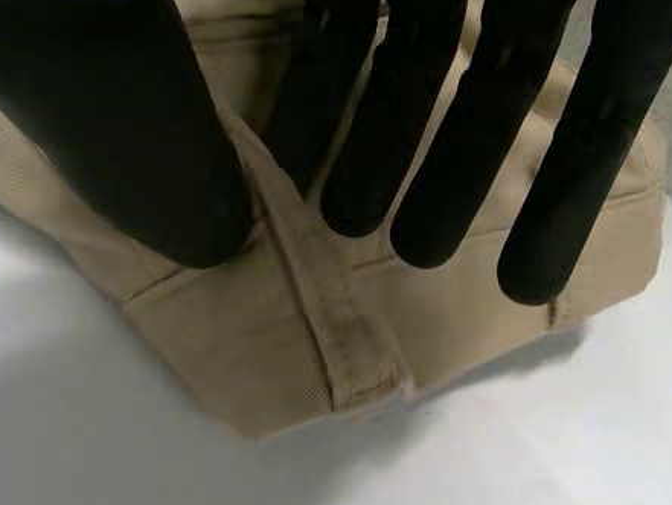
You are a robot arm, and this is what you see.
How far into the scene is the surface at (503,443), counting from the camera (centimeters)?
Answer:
~18.6 cm
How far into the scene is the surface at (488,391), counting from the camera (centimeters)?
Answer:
~20.0 cm
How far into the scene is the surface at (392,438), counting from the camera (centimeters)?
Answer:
~16.3 cm
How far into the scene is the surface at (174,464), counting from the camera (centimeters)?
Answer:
~12.6 cm
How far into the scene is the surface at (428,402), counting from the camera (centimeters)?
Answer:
~18.2 cm
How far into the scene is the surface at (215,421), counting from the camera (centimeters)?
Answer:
~13.9 cm
